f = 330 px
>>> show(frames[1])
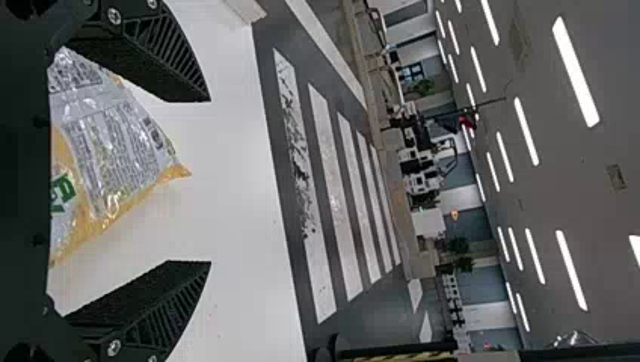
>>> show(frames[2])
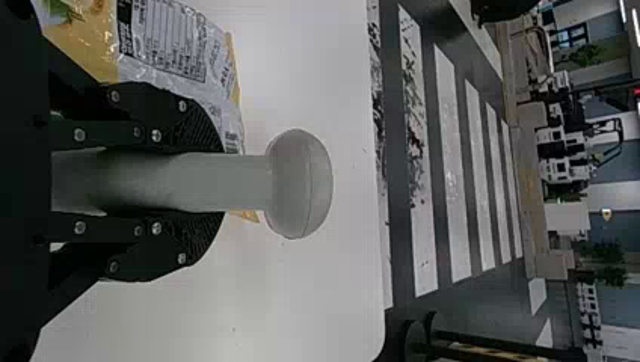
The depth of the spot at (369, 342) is 0.48m.
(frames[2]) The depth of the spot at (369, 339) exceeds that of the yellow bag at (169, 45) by 0.24m.
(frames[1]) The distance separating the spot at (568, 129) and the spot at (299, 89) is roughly 3.48m.
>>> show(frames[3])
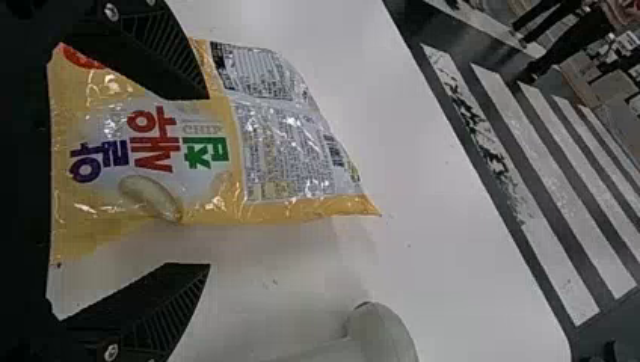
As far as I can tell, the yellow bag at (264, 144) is 0.25m from the camera.
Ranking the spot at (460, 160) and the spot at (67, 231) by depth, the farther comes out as the spot at (460, 160).
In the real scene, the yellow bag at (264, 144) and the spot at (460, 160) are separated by 0.37m, point to point.
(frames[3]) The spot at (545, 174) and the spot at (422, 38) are 1.56m apart.
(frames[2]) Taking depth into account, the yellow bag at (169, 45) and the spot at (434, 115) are 2.95m apart.
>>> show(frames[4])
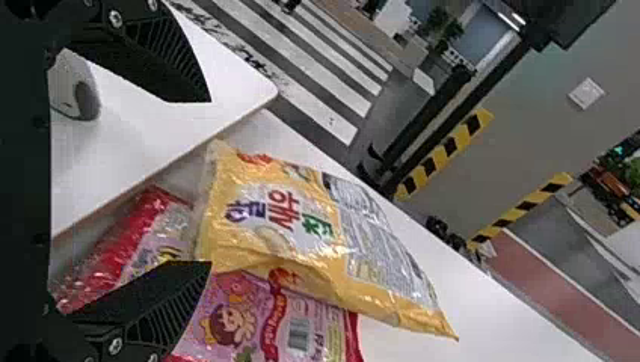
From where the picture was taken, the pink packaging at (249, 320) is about 0.24m away.
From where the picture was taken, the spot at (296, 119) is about 2.28m away.
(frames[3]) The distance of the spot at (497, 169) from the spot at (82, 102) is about 2.52m.
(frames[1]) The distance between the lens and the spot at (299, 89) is 3.20m.
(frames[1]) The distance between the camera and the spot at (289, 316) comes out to 0.56m.
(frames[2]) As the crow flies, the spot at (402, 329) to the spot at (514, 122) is 5.08m.
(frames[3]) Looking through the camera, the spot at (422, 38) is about 2.83m away.
